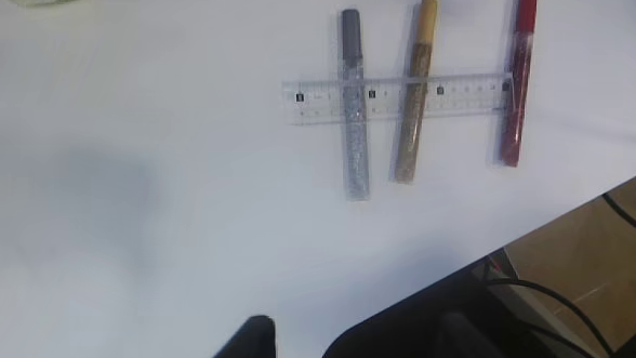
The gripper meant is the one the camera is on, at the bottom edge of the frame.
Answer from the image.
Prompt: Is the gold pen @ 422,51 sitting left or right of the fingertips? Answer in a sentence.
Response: To center on the gold pen @ 422,51, the arm must translate right.

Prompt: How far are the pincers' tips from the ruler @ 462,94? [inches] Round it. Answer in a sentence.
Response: The gap between the jaw tips and the ruler @ 462,94 is about 12 inches.

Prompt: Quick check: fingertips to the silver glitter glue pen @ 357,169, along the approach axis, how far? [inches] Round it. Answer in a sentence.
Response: The approach depth from the fingertips to the silver glitter glue pen @ 357,169 is about 10 inches.

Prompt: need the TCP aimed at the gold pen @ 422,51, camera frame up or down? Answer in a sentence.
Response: To line up on the gold pen @ 422,51, the camera view shows the gripper should go up.

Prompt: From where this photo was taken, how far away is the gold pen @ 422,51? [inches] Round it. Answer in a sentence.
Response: The gold pen @ 422,51 appears at a camera distance of 15 inches.

